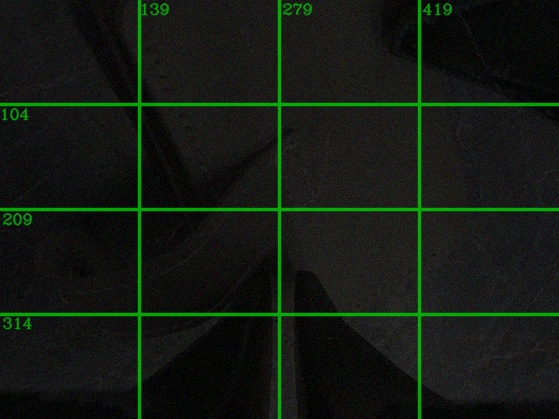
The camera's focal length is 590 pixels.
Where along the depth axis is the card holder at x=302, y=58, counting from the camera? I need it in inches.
5 inches

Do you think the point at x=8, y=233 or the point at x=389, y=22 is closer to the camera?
The point at x=8, y=233

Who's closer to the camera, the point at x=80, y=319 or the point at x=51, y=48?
The point at x=51, y=48

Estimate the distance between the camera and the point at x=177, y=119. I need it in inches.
5 inches

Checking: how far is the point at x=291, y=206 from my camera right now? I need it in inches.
6 inches

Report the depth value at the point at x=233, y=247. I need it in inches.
5 inches

